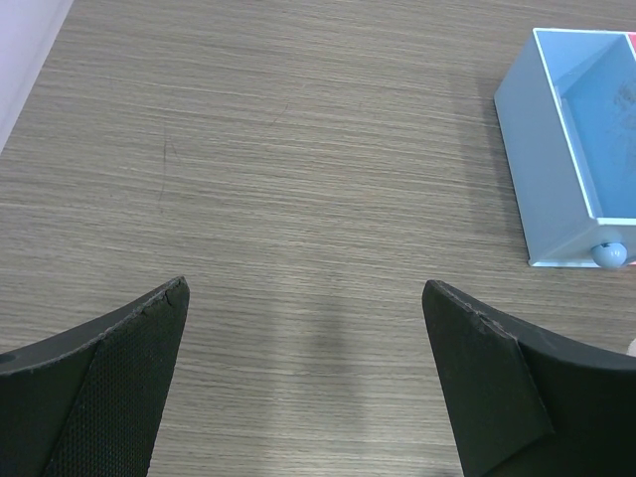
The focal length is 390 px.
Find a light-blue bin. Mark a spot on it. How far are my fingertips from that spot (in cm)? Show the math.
Where the fingertips would meet: pixel (310, 288), depth ≈ 14.9 cm
Light-blue bin: pixel (566, 94), depth ≈ 34.9 cm
Forward = object depth − fingertip depth = 34.9 − 14.9 = 20.0 cm
Right of the fingertips ≈ 22.8 cm
Down from the fingertips ≈ -15.0 cm
Distance = √(forward² + right² + down²) = √(20.0² + 22.8² + (-15.0)²) = 33.8 cm
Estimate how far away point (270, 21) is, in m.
0.362
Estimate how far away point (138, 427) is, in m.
0.106
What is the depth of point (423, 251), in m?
0.287
